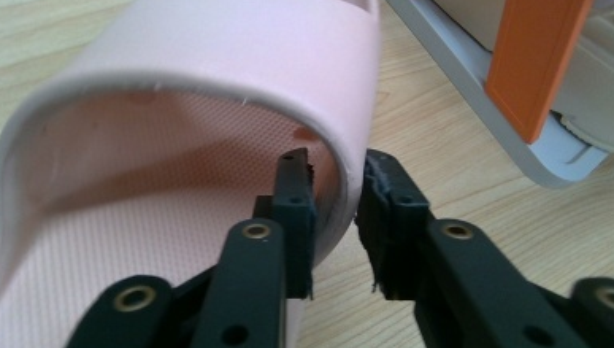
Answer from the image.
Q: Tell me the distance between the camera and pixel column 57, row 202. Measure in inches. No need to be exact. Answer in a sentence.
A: Pixel column 57, row 202 sits about 4 in away.
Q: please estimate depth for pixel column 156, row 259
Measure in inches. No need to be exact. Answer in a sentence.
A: It's roughly 4 in from the lens.
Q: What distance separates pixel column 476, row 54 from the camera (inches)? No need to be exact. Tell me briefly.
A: Maybe 8 in.
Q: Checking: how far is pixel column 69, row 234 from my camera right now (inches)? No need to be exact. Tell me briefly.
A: Looks like 4 in.
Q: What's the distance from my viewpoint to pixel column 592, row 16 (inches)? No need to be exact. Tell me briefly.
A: 6 in from the camera.
